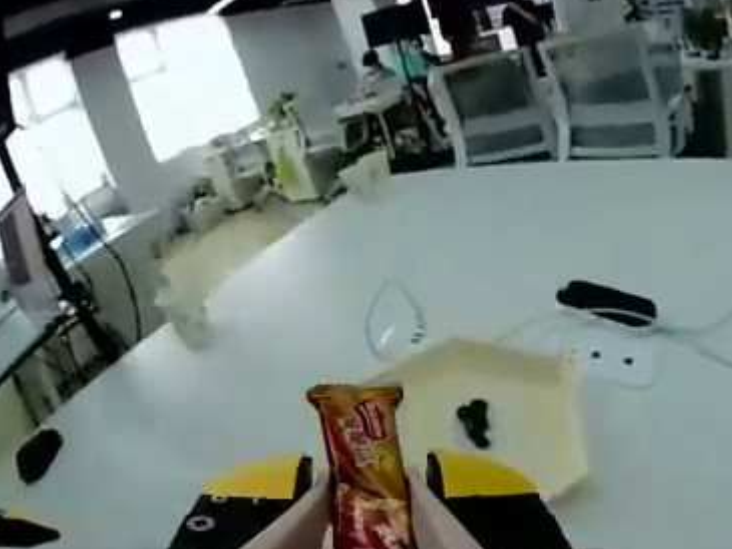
The red snack packet located at (366, 487) has a depth from the camera of 0.1 m.
From the lens, the spot at pixel (432, 129) is about 4.0 m away.
Out of the spot at pixel (730, 269) and the spot at pixel (416, 109), closest to the camera is the spot at pixel (730, 269).
